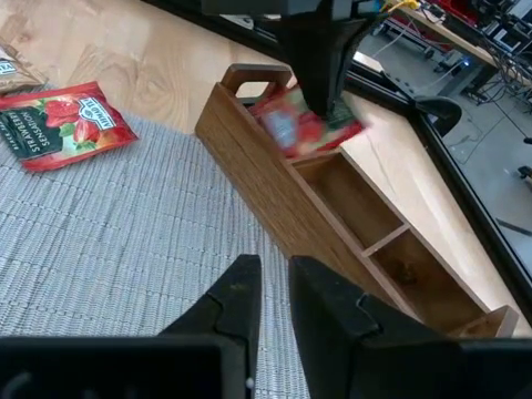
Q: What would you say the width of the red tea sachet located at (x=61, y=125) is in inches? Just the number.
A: 2.9
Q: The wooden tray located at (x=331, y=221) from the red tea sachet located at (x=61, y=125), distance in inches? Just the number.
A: 7.1
